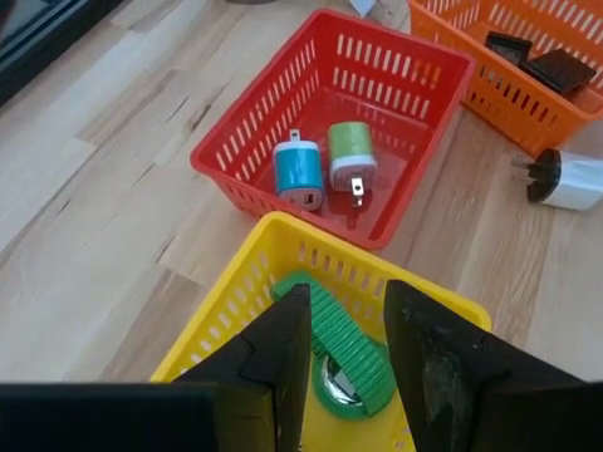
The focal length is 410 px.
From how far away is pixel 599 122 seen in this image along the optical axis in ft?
0.966

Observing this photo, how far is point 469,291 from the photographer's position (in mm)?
234

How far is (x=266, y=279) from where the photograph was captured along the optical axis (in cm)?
21.3

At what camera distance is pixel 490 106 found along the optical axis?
278mm

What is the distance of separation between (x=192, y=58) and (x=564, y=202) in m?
0.299

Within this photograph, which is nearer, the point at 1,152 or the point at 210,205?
the point at 210,205

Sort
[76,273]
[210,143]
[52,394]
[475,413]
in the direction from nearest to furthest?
1. [52,394]
2. [475,413]
3. [210,143]
4. [76,273]

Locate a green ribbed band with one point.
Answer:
(342, 345)

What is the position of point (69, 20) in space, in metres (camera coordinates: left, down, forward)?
(0.196, -0.174, 0.348)

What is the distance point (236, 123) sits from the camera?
0.779ft

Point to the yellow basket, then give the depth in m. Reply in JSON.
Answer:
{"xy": [239, 301], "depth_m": 0.198}

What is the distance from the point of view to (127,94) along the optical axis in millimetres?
322

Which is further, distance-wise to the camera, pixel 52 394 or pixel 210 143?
pixel 210 143

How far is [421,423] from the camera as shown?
3.16 inches

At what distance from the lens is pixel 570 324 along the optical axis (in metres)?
0.223

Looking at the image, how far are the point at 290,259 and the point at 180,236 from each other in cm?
8.6

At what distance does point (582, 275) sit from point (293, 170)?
0.604ft

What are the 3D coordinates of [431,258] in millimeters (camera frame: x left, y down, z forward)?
(-79, 20, 246)

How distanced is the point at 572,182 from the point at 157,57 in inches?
12.68
